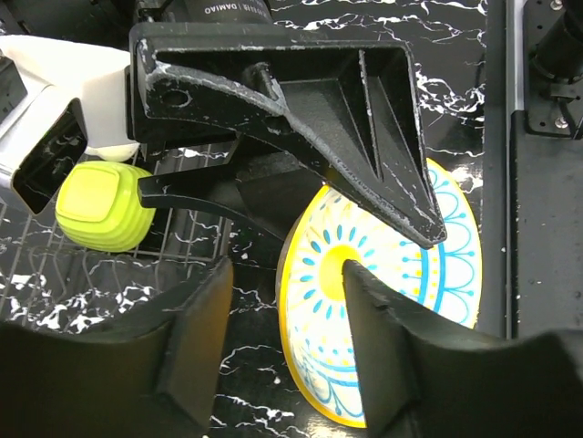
Estimate the camera's range to the patterned bowl at (x=334, y=232). A rough figure will do.
Answer: 16 centimetres
how far forward must the claw go to be level with the green bowl at (x=100, y=213)
A rough figure will do.
Answer: 15 centimetres
Report the depth value at the dish rack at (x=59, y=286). A rough figure will do.
Answer: 41 centimetres
